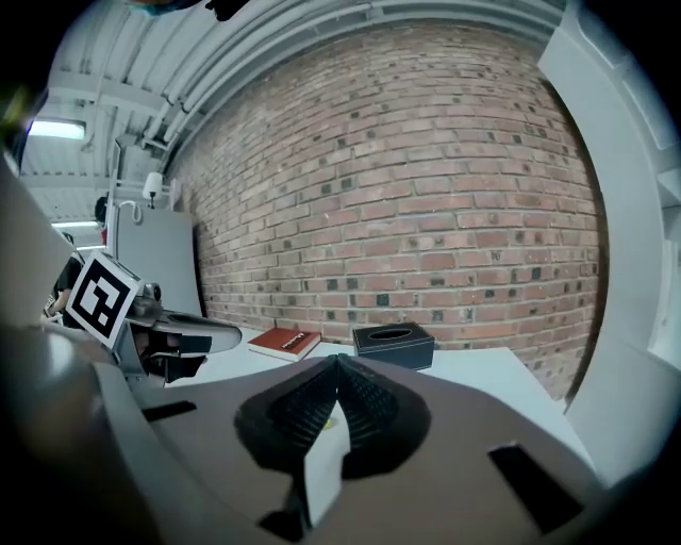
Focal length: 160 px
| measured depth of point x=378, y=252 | 50.3 cm |
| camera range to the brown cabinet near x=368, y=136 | can't see any brown cabinet |
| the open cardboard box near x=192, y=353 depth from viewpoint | not in frame |
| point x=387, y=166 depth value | 46.0 cm |
